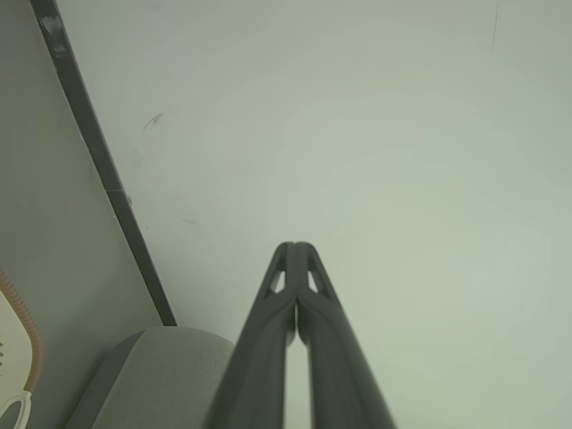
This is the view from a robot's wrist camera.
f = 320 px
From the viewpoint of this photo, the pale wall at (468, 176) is forty-two centimetres away.
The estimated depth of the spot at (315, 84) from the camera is forty-two centimetres.
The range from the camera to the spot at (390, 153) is forty-three centimetres.
